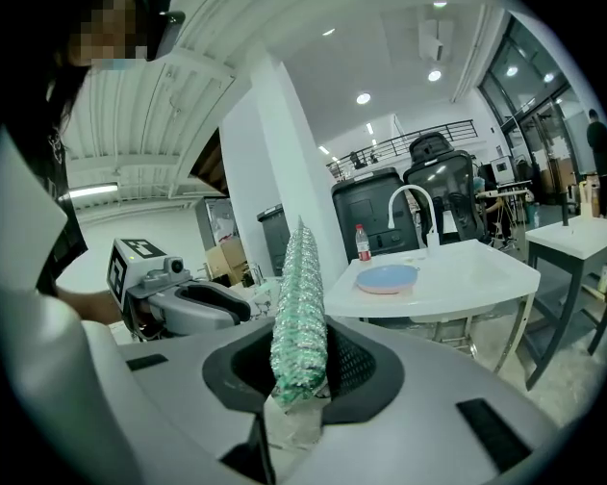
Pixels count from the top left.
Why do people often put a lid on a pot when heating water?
A lid traps heat and steam, so the water boils sooner and less energy is used.
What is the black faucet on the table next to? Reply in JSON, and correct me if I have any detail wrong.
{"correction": "the faucet is white, not black", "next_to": "a large black chair or seat-like object behind it"}
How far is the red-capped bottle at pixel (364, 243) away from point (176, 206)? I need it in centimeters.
about 427.2 cm
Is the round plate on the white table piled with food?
No, it's empty.
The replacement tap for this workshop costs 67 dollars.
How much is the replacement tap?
67 dollars
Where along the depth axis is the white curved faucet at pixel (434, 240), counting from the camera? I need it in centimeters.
about 54.1 cm
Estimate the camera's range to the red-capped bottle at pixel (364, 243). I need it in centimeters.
about 72.1 cm
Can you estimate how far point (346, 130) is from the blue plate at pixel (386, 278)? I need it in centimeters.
about 636.0 cm
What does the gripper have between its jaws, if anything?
A shiny green and silver ridged object
